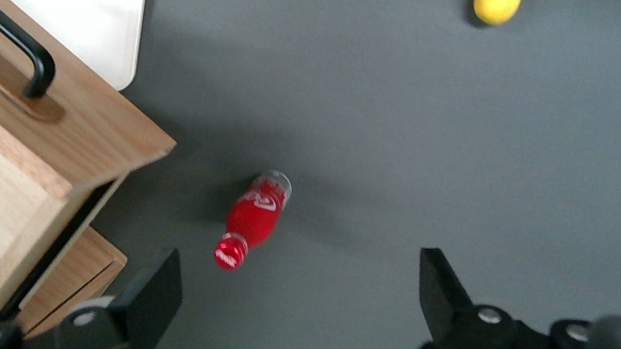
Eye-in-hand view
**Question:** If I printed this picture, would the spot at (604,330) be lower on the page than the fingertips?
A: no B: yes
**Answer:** B: yes

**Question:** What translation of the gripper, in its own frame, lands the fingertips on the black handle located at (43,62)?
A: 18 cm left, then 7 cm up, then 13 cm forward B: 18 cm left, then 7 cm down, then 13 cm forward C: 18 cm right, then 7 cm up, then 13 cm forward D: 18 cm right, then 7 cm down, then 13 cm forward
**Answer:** A: 18 cm left, then 7 cm up, then 13 cm forward

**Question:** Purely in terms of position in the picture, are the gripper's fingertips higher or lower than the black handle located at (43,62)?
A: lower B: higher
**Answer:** A: lower

